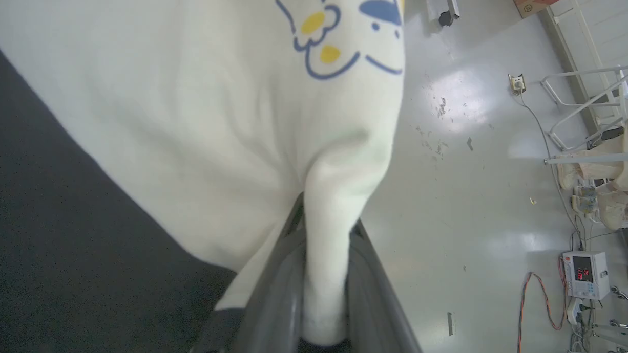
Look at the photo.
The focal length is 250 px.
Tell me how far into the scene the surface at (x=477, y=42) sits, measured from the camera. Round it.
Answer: 1.26 m
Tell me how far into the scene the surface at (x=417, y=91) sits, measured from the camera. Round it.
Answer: 0.91 m
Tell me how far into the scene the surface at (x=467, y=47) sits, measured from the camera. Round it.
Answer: 1.20 m
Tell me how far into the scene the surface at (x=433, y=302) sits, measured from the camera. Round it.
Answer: 0.75 m
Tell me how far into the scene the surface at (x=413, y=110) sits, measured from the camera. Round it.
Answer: 0.88 m
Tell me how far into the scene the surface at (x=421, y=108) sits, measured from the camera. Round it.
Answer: 0.90 m
